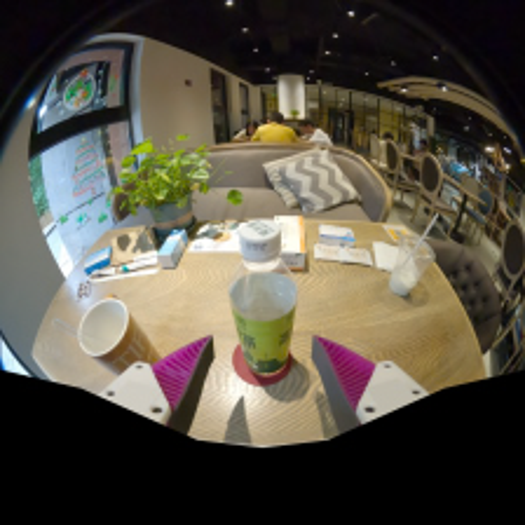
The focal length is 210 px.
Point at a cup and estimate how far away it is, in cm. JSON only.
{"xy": [408, 268], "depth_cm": 32.0}
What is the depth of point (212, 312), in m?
0.36
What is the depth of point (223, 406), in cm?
22.4
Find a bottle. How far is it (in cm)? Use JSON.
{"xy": [263, 291], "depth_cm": 15.6}
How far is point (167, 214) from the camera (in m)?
0.50
